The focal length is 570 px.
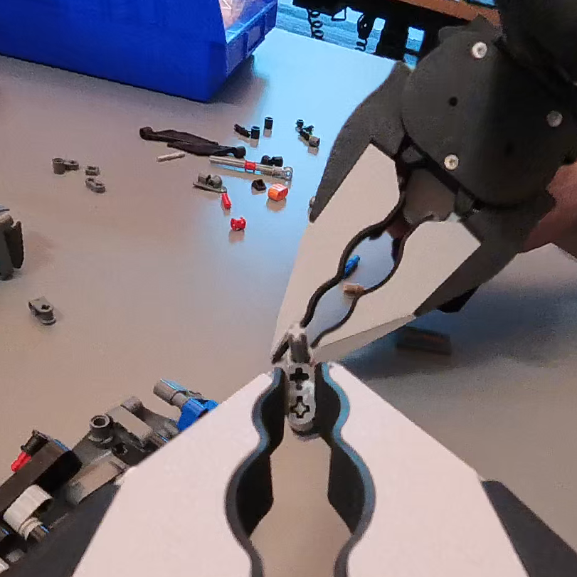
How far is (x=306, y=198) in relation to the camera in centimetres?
45.3

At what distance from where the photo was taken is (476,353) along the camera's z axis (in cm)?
32.4

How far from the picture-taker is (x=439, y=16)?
1769 mm

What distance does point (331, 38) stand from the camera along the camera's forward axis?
8.512 ft

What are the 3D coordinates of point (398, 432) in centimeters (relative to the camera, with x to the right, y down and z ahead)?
(2.1, 2.7, 10.3)

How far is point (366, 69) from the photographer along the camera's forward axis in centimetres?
75.0

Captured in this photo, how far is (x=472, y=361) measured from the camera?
0.32 meters

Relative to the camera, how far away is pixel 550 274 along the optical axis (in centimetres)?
41.5

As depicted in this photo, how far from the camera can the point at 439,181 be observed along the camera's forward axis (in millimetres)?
272

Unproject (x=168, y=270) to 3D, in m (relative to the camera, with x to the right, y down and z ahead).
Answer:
(-0.070, -0.006, 0.349)

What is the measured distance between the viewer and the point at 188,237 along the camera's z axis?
38.2cm

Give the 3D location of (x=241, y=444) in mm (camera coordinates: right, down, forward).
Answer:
(-8, 29, 100)
